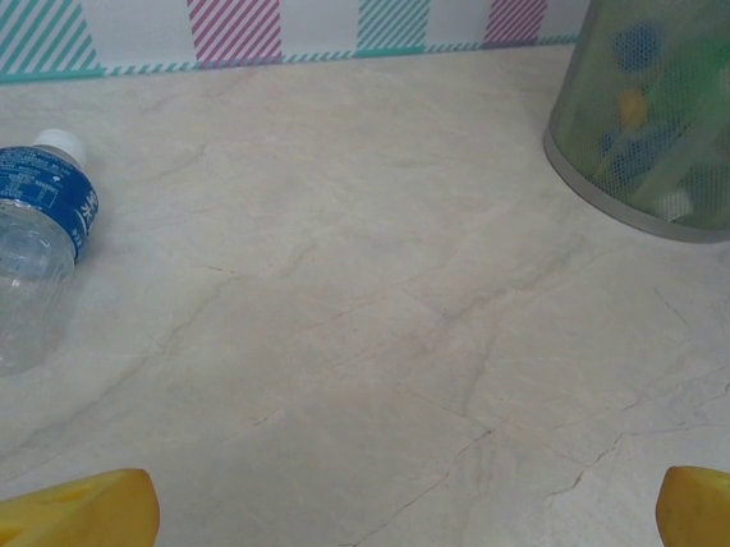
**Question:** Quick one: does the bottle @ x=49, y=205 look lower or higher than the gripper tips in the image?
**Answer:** higher

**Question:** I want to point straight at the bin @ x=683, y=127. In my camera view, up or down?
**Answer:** up

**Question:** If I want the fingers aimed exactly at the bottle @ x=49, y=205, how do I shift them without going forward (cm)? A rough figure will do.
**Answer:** 19 centimeters left / 0 centimeters up

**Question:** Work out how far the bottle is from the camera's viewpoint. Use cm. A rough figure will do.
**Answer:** about 27 centimeters

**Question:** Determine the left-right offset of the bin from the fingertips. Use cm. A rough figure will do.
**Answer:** 20 centimeters right

